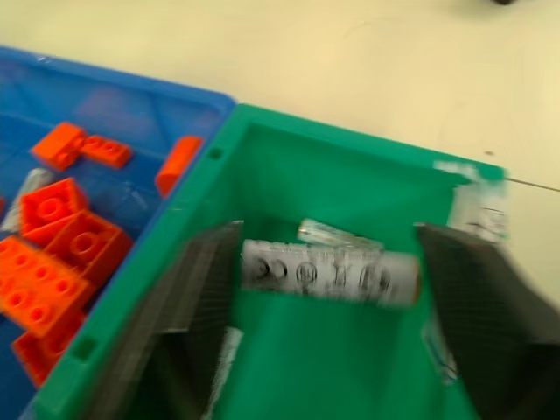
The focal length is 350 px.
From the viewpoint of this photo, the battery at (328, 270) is 99 millimeters away.
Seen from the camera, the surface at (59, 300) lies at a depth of 168 millimeters.
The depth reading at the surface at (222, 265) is 79 millimeters.
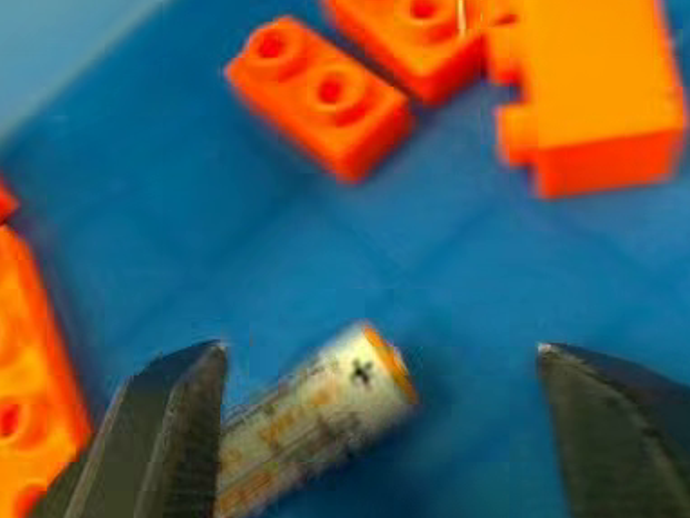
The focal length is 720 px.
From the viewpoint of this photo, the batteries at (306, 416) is 104 millimeters away.
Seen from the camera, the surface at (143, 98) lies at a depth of 151 millimeters.
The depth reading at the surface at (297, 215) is 132 millimeters.
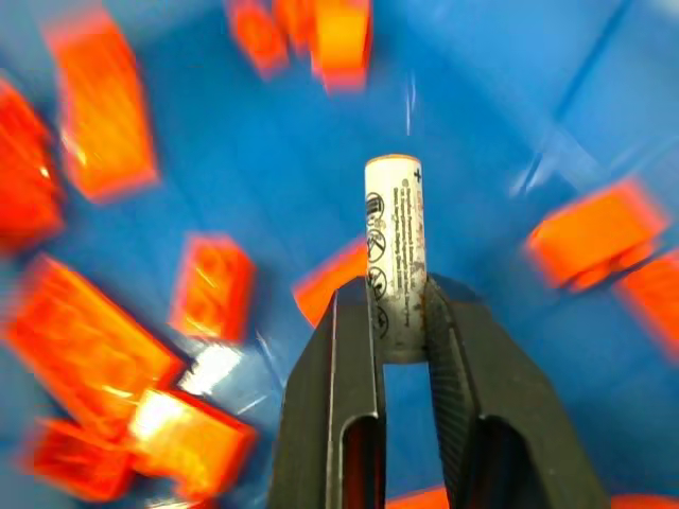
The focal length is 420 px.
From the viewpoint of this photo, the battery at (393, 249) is 99 millimeters away.
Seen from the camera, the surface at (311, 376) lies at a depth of 68 millimeters.
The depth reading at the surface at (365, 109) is 198 millimeters.
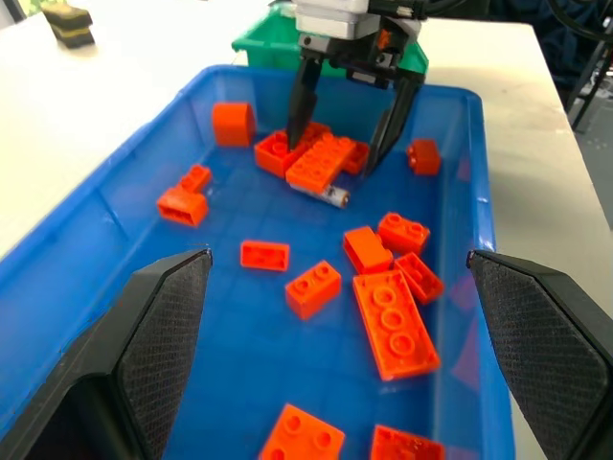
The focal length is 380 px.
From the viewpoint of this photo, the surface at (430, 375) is 189 millimeters away.
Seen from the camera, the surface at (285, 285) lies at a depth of 229 millimeters.
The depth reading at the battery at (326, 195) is 270 millimeters.
